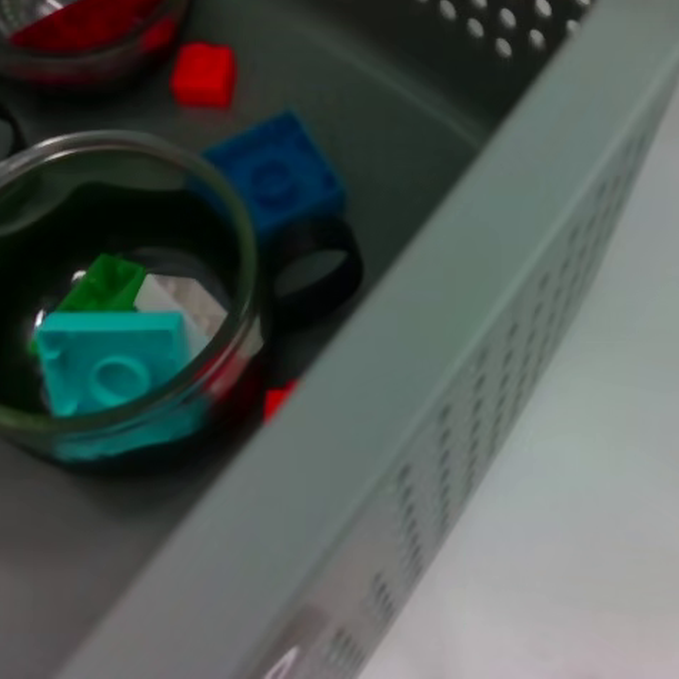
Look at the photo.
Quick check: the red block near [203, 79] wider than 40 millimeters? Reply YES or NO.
NO
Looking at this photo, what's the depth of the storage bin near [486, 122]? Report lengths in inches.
10.3 inches
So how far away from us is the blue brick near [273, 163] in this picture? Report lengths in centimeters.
24.6 centimeters
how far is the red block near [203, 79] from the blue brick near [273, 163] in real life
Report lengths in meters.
0.040 meters
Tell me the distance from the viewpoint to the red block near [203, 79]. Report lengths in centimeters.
26.1 centimeters
